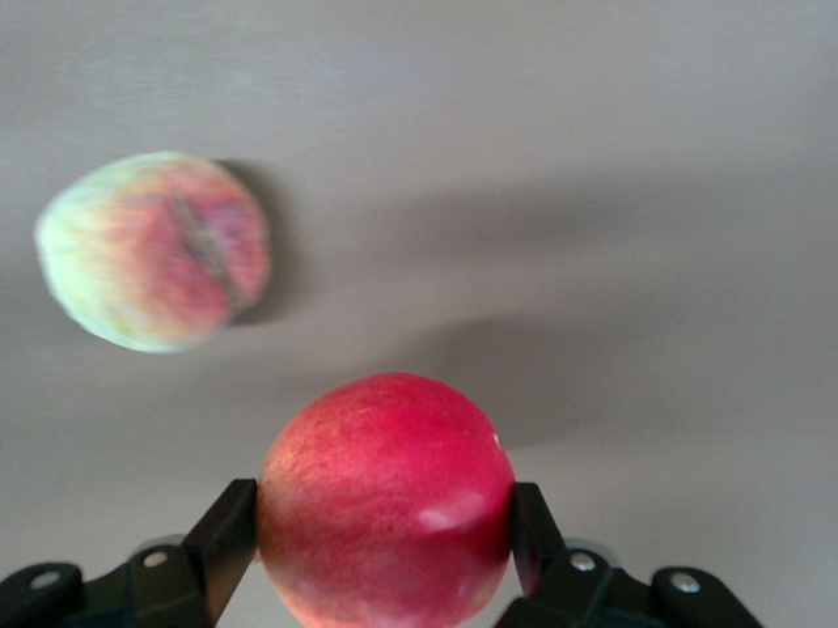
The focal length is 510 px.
Q1. To nest the deep red fruit at (385, 487) onto the peach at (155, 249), which horizontal direction must the deep red fruit at (385, 487) move as the camera sees it: right or left?
A1. left

Q2. Would someone who claims the peach lies left of the image centre be mistaken?
A2. no

